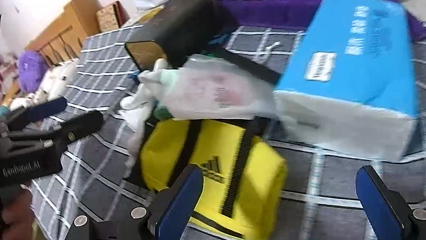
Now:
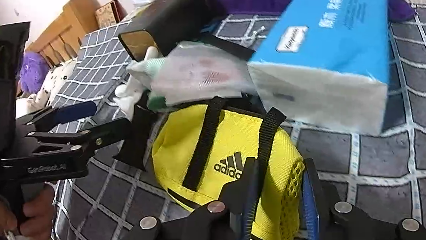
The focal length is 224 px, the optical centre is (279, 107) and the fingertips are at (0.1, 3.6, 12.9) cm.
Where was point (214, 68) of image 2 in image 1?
[227, 85]
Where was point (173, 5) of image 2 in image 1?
[182, 15]
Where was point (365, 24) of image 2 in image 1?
[390, 52]
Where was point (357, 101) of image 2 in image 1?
[383, 132]
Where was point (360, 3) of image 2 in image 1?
[382, 27]
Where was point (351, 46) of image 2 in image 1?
[379, 77]
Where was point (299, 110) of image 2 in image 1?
[323, 137]
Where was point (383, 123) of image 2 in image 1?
[404, 151]
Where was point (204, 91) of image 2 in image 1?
[216, 108]
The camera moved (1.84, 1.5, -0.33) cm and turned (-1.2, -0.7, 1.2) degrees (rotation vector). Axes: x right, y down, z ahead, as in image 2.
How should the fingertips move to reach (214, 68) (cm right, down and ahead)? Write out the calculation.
In image 1: (227, 85)
Lens distortion: too large to triangulate
Depth by eye ≈ 17.8 cm
Right of the camera ≈ -5.4 cm
Down from the camera ≈ -3.2 cm
From the fingertips = (right, down, depth) - fingertips = (-5.4, -3.2, 17.8) - (0.1, 3.6, 12.9) = (-5.5, -6.8, 4.9) cm
Is that point where the fingertips would close? no
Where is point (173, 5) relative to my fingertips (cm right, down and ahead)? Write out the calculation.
In image 1: (182, 15)
Lens distortion: too large to triangulate
Depth by eye ≈ 23.9 cm
Right of the camera ≈ -13.5 cm
Down from the camera ≈ -12.9 cm
From the fingertips = (right, down, depth) - fingertips = (-13.5, -12.9, 23.9) - (0.1, 3.6, 12.9) = (-13.6, -16.5, 11.0) cm
Is that point where the fingertips would close? no
